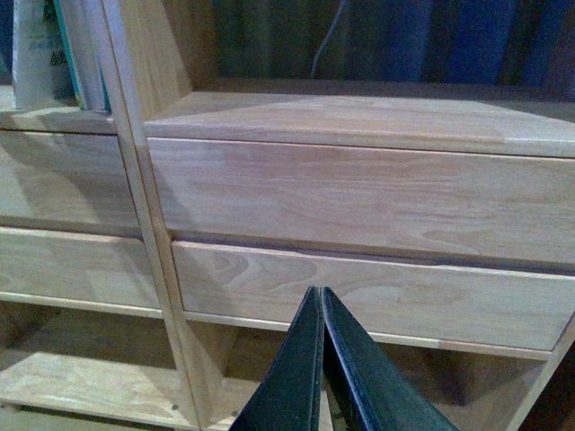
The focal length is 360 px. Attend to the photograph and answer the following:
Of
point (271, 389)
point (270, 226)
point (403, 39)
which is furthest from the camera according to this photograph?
point (403, 39)

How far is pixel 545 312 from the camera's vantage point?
47.2cm

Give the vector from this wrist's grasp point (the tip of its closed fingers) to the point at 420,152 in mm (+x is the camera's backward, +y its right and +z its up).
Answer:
(-279, 133, 94)

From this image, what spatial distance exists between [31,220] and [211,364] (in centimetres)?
44.6

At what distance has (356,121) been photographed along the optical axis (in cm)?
40.9

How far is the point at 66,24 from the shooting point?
39.1 centimetres

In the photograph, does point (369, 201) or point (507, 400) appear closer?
point (369, 201)

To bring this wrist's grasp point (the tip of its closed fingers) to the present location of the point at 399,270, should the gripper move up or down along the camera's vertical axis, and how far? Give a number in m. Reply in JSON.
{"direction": "down", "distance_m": 0.045}

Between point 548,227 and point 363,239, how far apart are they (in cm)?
20.8

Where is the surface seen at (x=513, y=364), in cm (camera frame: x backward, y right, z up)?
(-61.5, 39.2, -25.1)

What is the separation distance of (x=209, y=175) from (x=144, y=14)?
0.193 meters

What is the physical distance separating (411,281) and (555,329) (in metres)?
0.213

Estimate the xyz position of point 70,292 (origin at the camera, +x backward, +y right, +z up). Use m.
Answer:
(-0.591, -0.361, -0.121)

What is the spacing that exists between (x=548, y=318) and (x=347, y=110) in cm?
38.7

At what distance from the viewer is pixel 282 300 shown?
53.0cm

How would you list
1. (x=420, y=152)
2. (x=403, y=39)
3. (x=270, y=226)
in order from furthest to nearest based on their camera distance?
(x=403, y=39) → (x=270, y=226) → (x=420, y=152)

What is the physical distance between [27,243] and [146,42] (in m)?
0.364

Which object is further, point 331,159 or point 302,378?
point 331,159

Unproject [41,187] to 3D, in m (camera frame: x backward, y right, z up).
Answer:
(-0.483, -0.335, 0.044)

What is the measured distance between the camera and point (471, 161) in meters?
0.376

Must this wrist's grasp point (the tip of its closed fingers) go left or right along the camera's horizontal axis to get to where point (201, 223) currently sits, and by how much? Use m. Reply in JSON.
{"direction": "left", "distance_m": 0.121}

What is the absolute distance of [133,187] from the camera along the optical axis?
1.498 ft

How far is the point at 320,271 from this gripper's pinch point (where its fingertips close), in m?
0.395

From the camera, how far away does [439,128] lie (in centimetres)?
38.8

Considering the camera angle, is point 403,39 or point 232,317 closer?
point 232,317

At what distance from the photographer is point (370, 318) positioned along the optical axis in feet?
1.719

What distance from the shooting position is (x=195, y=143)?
0.413 m
